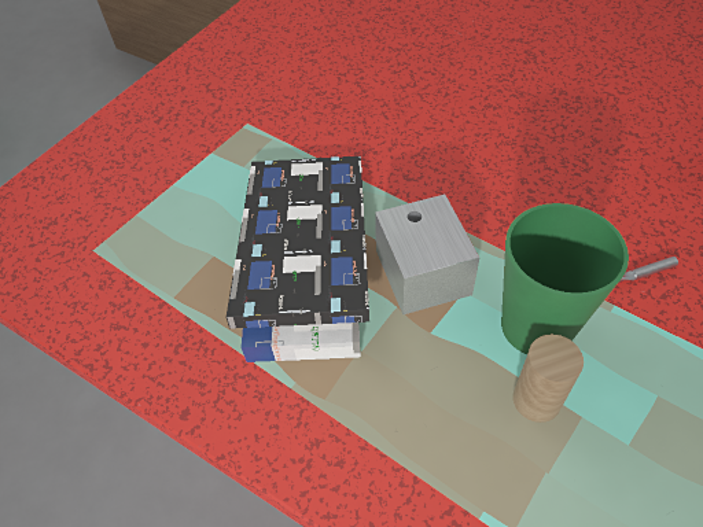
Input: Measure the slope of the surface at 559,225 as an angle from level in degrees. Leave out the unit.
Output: 83
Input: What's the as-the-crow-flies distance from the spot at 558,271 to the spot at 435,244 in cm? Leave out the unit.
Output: 10.1
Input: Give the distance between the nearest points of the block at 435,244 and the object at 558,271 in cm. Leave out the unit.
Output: 2.4
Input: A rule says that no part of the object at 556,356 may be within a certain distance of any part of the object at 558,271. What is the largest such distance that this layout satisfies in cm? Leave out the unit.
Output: 1.1
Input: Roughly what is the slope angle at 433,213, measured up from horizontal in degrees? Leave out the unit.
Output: 0
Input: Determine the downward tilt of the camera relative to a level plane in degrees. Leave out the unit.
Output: 53
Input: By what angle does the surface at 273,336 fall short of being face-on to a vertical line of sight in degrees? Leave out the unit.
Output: 0
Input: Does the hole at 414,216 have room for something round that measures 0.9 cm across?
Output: Yes
